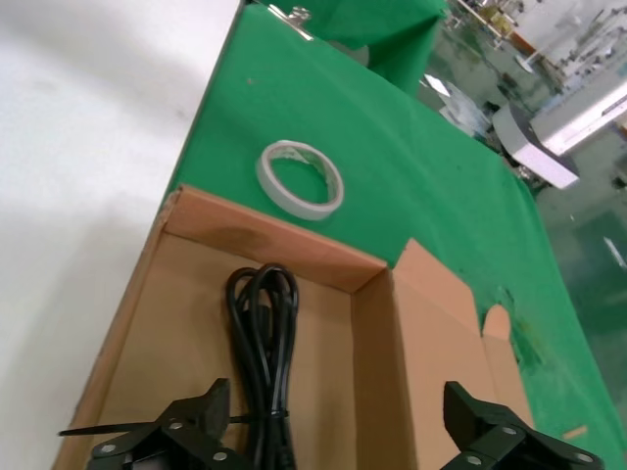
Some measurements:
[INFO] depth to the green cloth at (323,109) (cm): 49.7
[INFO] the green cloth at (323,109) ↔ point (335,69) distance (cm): 11.8
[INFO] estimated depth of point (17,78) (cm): 28.4
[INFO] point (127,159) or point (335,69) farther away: point (335,69)
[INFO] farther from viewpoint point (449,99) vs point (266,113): point (449,99)
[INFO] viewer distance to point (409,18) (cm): 114.2
